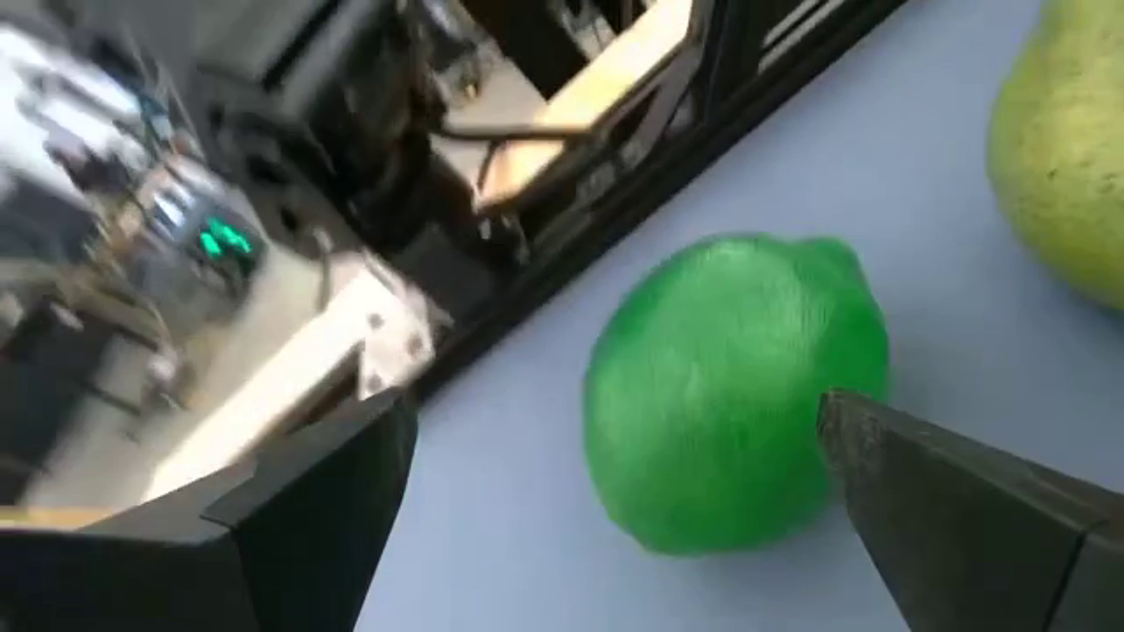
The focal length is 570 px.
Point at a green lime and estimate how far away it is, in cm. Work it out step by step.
Pixel: (727, 413)
Edges: (735, 234), (735, 550)
Size in the image = 550 - 234 = 316 px
Actual size ~ 7.2 cm
Distance from the camera = focal length * actual size / size in the image = 570 * 7.2 / 316 = 13.0 cm
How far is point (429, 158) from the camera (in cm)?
25.8
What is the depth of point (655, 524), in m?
0.127
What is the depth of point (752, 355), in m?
0.119
